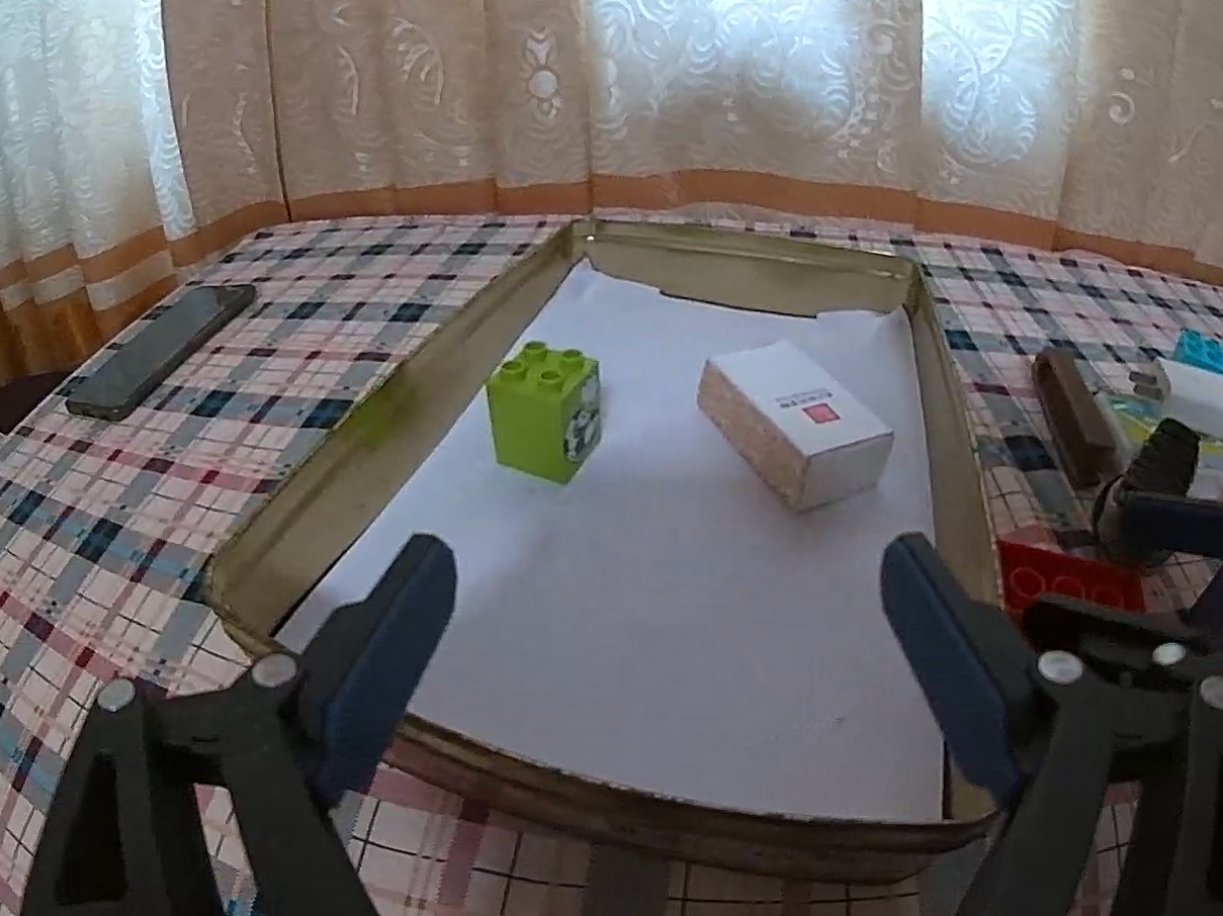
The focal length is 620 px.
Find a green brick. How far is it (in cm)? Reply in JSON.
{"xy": [542, 411], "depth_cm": 21.2}
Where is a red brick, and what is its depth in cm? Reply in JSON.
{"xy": [1068, 578], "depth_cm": 16.3}
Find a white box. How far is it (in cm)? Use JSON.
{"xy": [794, 420], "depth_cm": 22.2}
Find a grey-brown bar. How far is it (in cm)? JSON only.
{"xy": [1071, 417], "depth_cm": 24.1}
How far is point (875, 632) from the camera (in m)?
0.171
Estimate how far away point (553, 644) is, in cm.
16.7
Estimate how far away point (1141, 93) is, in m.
0.392
